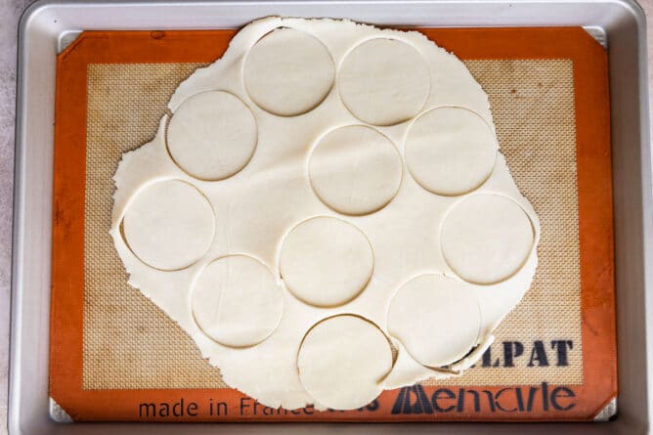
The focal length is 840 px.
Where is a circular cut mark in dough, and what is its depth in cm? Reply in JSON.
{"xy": [486, 239], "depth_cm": 62.2}
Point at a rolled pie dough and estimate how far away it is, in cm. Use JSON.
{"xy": [327, 214], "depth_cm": 62.1}
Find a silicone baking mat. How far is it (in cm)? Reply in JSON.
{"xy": [171, 365], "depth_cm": 62.1}
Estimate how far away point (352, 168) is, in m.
0.624
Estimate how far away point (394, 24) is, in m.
0.632
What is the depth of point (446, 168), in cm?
62.4
